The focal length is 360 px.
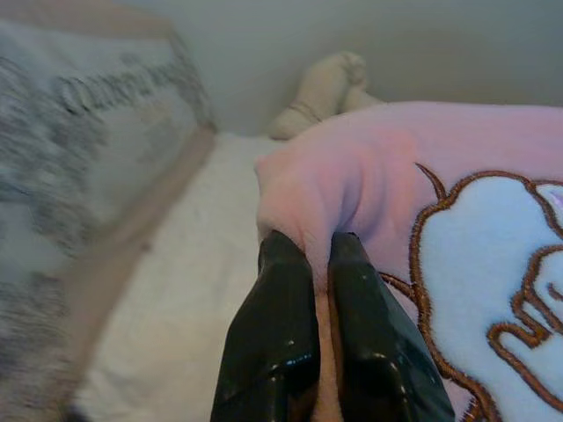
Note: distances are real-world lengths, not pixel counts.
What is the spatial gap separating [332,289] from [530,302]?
6.4cm

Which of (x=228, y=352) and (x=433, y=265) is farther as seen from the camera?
(x=433, y=265)

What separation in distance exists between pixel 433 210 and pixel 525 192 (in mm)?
36

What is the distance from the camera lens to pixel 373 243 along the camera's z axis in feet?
0.340

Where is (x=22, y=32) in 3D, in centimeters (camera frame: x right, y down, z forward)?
(-38.7, -26.7, 52.8)

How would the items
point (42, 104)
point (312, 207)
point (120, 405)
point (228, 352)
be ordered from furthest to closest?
point (42, 104)
point (120, 405)
point (312, 207)
point (228, 352)

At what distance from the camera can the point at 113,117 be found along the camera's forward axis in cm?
71.6

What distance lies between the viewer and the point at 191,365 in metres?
0.426

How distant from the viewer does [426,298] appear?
96 mm

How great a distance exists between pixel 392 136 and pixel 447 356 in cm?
7.7

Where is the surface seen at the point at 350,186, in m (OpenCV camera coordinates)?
(0.019, -0.007, 0.101)

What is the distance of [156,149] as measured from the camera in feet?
2.914

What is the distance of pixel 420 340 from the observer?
6.4 cm

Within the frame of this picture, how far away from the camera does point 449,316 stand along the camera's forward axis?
3.68 inches

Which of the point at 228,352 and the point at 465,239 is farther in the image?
the point at 465,239

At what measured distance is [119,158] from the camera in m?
0.708

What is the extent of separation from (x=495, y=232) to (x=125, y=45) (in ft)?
3.147

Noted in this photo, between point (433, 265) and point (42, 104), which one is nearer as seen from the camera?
point (433, 265)

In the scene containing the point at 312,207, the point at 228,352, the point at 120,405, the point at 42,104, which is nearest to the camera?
the point at 228,352

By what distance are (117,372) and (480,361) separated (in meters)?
0.437

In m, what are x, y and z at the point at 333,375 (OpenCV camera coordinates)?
(0.009, 0.030, 0.066)

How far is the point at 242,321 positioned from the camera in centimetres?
6.7

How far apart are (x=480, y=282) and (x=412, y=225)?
0.96 inches
